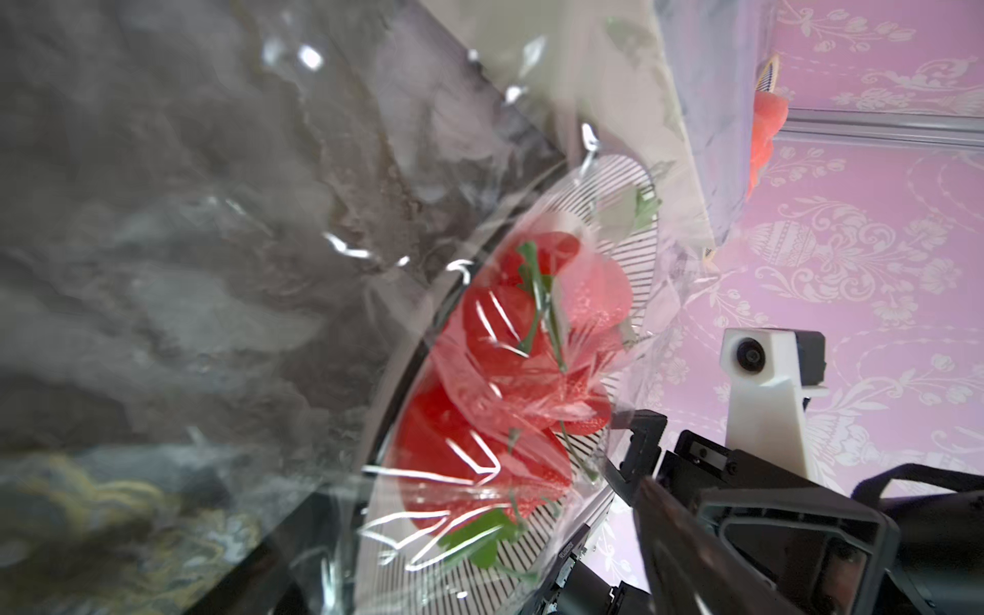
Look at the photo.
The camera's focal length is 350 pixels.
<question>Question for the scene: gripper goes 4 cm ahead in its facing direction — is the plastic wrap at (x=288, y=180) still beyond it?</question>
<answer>no</answer>
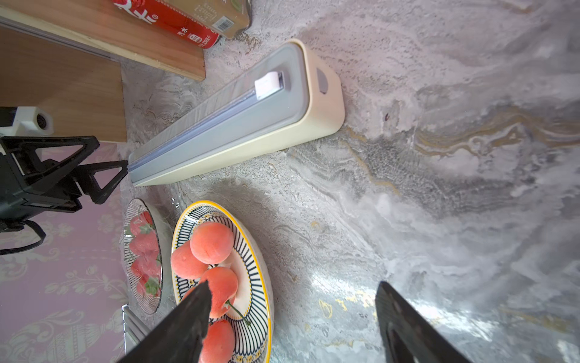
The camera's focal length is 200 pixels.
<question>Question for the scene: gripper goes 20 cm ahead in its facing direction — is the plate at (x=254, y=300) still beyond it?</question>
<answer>no</answer>
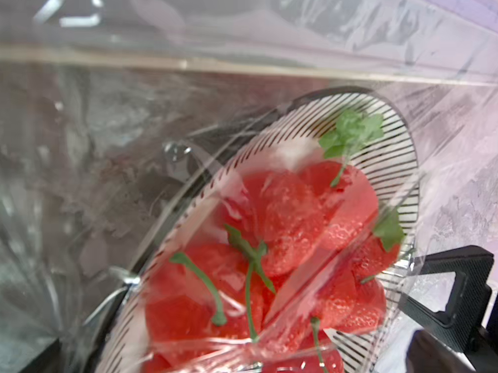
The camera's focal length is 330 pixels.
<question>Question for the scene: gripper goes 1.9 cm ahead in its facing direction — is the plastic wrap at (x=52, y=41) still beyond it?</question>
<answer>yes</answer>
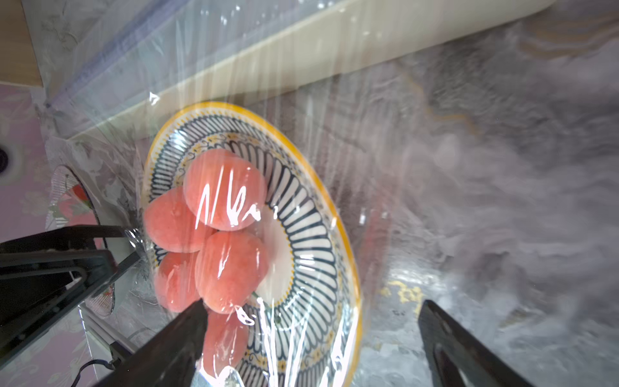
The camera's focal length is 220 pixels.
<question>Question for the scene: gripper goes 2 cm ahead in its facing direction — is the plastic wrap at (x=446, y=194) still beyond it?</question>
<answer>yes</answer>
